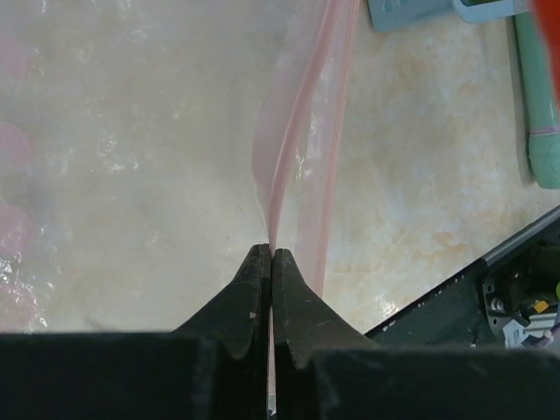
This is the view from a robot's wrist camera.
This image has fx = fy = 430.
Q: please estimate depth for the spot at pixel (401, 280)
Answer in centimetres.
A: It's about 40.0 cm away.
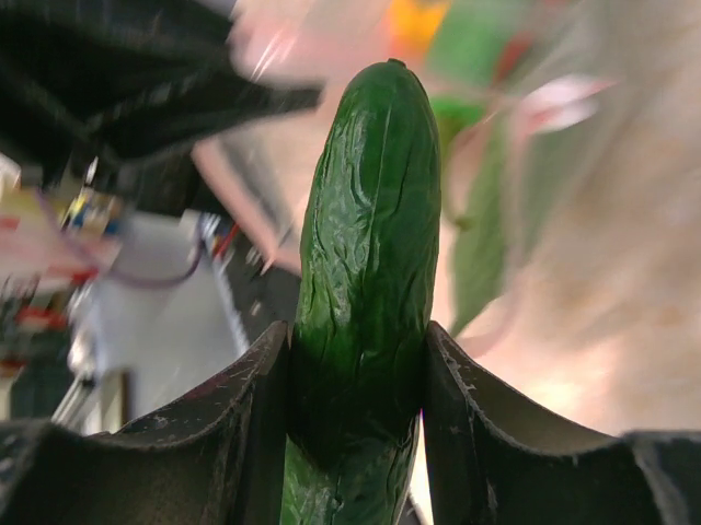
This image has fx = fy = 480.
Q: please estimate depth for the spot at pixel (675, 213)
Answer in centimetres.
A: It's about 23.8 cm away.
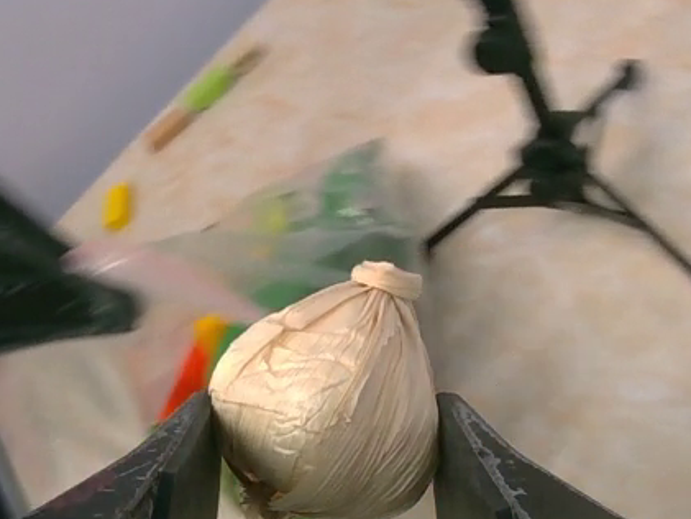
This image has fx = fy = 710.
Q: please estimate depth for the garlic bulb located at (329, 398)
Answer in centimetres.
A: It's about 12.3 cm away.
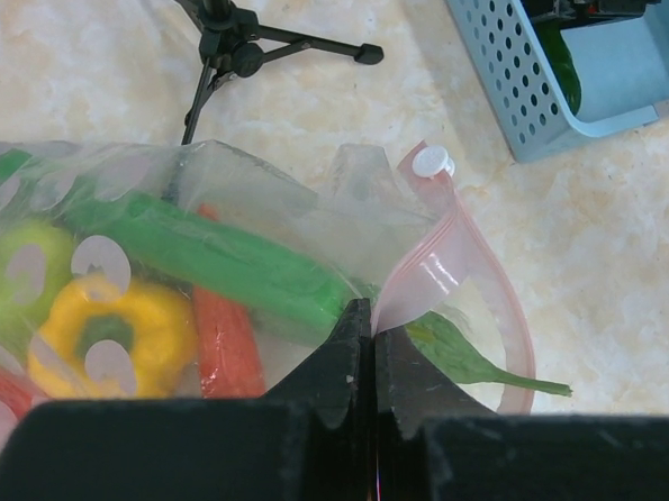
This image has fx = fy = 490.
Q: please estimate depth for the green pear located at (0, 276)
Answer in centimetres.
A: It's about 23.4 cm away.
